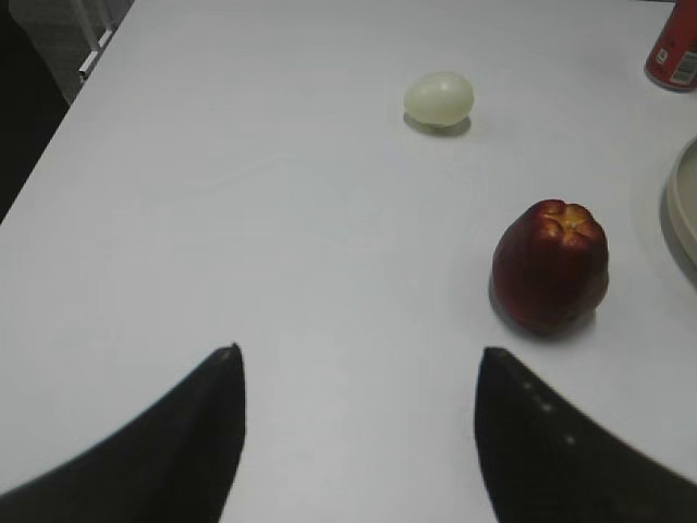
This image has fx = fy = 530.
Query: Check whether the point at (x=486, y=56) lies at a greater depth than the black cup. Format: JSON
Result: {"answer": null}
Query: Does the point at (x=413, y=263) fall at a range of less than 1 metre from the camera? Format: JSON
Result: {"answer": true}
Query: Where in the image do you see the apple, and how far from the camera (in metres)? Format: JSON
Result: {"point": [550, 265], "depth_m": 0.322}
